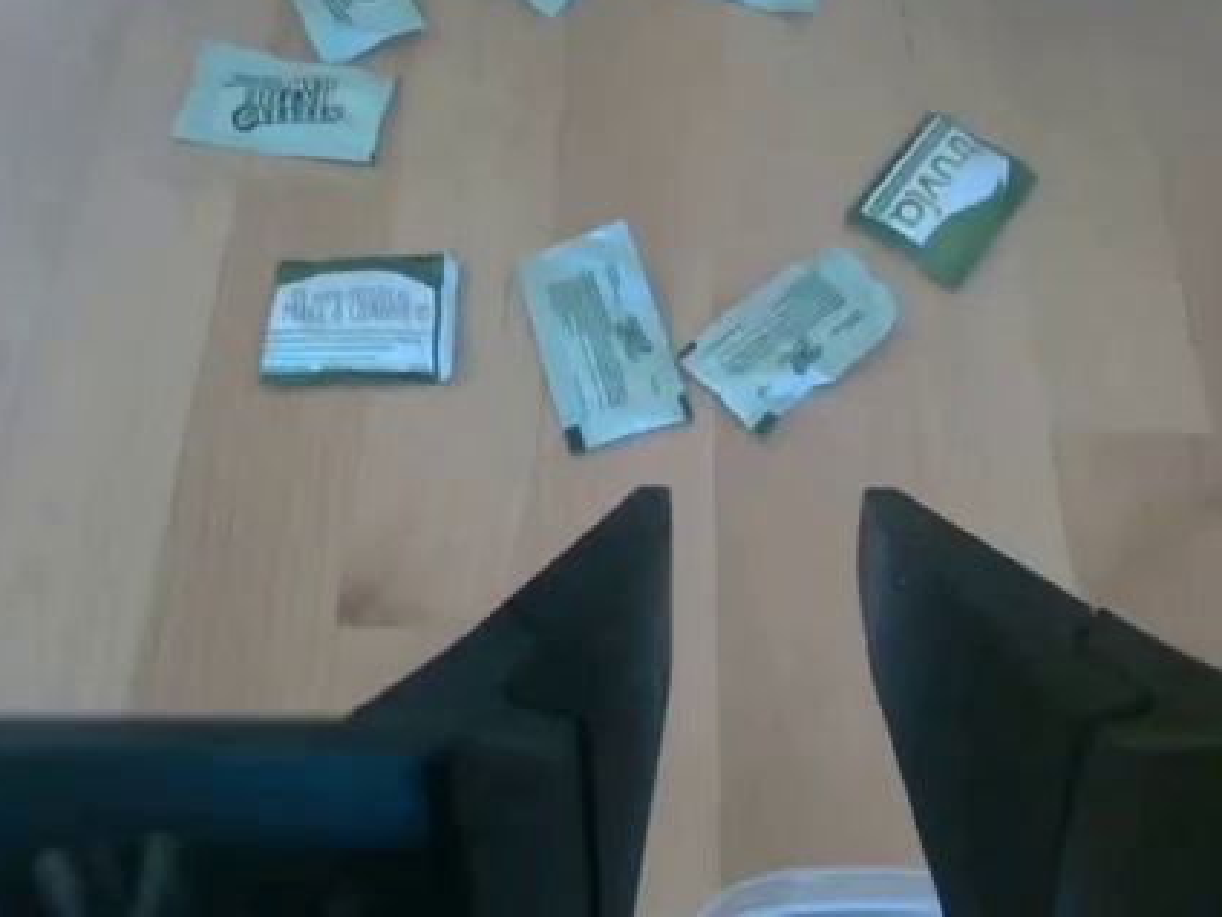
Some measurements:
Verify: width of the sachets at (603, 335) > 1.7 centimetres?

yes

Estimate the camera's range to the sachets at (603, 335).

about 262 millimetres

